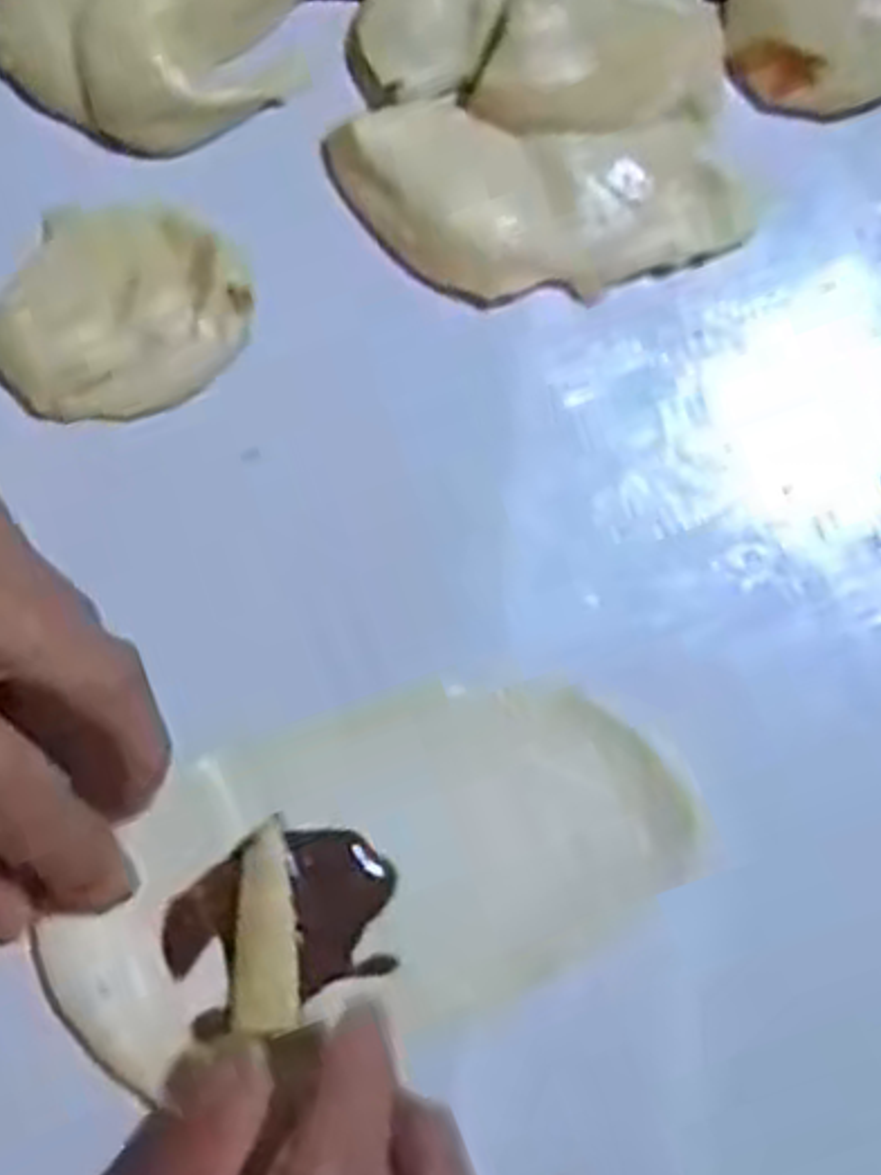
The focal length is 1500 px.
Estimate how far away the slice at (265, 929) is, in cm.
34.9
